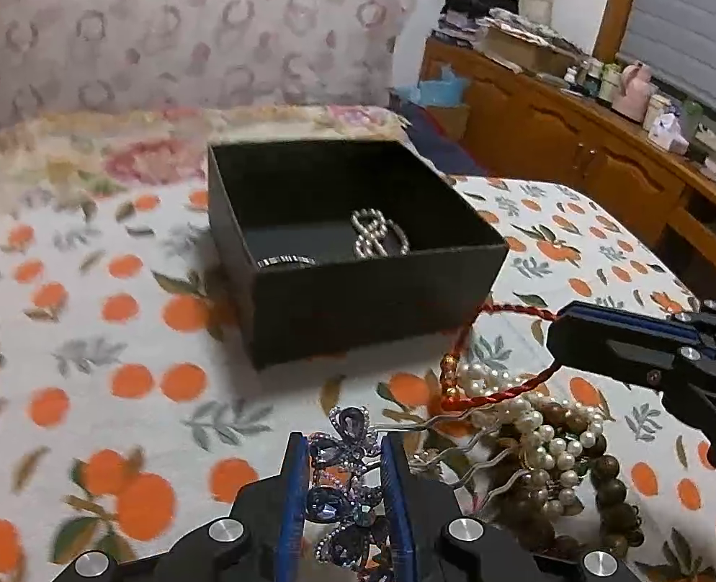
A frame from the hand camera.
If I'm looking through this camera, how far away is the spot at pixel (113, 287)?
22.0 cm
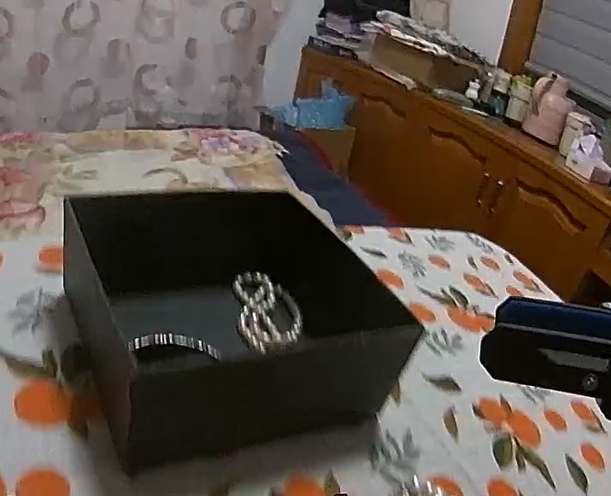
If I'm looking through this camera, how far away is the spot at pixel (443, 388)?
28.5 cm
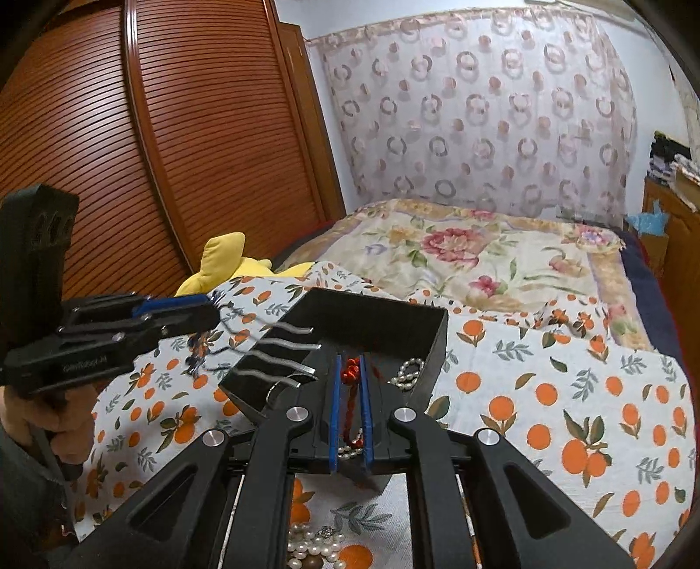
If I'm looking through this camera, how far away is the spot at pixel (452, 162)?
165.8 cm
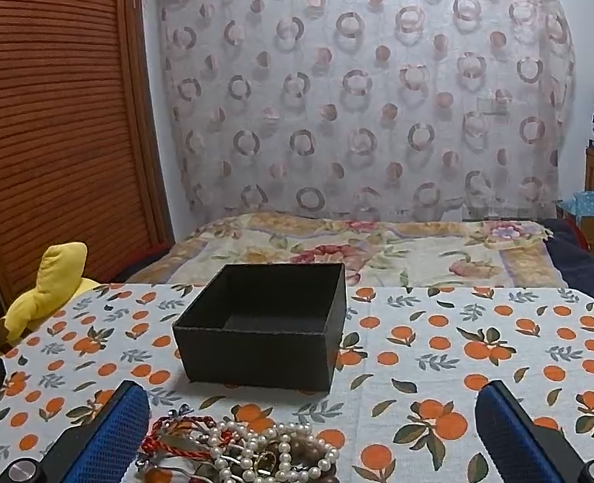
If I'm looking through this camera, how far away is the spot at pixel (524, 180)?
193.1 cm
